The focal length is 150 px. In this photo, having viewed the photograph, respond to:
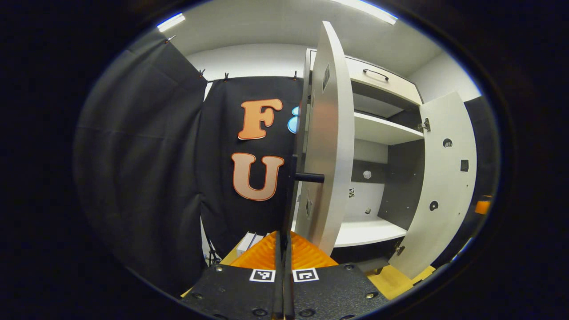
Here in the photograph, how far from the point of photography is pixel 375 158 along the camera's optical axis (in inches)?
10.91

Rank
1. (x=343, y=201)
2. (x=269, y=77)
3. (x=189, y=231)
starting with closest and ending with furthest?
1. (x=343, y=201)
2. (x=189, y=231)
3. (x=269, y=77)

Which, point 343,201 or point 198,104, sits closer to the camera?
point 343,201

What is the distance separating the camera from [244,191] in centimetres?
37.0

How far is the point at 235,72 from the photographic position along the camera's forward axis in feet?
1.303

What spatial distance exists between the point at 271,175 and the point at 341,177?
285 mm

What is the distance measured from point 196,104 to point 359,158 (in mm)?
471

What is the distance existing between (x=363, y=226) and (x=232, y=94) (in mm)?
527

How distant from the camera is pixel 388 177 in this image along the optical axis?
0.265m

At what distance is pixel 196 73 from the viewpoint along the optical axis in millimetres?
295

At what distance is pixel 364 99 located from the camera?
0.211 m

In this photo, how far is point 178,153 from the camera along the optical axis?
293 millimetres

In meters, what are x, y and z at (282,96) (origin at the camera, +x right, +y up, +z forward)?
(-0.005, 0.220, 0.376)

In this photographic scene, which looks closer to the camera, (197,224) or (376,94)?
(376,94)

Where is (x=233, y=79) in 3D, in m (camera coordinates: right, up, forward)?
(-0.173, 0.322, 0.391)

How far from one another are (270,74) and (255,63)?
3.99 inches

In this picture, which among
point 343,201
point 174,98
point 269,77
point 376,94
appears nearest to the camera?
point 343,201

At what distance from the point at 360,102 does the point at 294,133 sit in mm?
190

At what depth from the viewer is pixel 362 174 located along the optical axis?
0.278 m

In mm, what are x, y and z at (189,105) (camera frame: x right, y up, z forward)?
(-266, 182, 307)

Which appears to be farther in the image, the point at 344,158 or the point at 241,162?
the point at 241,162

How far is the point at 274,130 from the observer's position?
370 mm

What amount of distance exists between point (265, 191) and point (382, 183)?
0.299 metres
